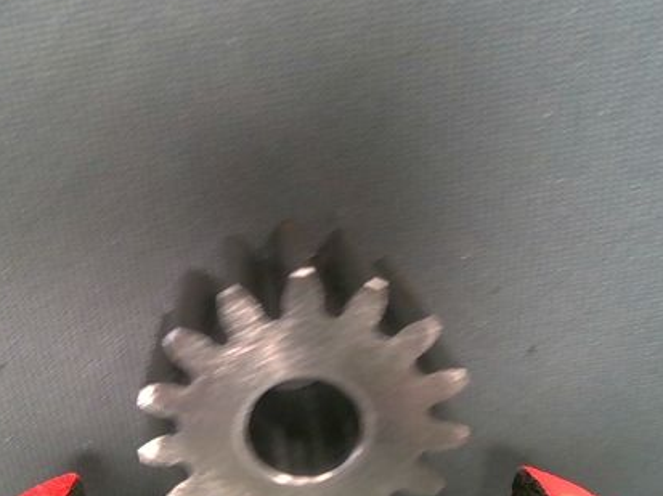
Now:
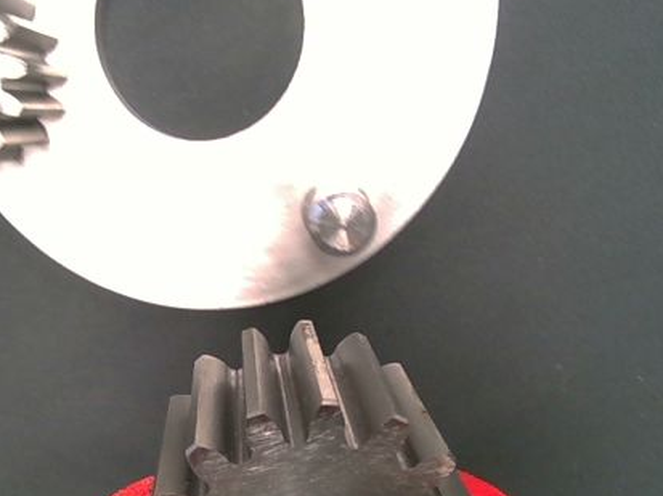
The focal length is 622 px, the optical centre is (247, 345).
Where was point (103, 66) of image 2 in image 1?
out of view
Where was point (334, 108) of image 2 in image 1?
out of view
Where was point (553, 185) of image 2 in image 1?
out of view
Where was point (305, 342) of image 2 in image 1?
on the gripper
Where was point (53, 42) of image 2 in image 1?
out of view
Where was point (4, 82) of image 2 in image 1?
out of view
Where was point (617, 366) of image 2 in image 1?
[404, 239]
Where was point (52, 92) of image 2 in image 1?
out of view
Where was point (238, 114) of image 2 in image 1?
out of view
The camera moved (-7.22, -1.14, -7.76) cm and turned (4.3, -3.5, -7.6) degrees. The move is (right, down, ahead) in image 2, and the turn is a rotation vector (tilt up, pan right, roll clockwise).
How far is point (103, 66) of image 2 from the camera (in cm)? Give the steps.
In image 1: out of view, so can't triangulate
Depth by eye ≈ 14.8 cm
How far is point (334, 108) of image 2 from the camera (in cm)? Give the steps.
In image 1: out of view, so can't triangulate
Depth by eye ≈ 14.6 cm
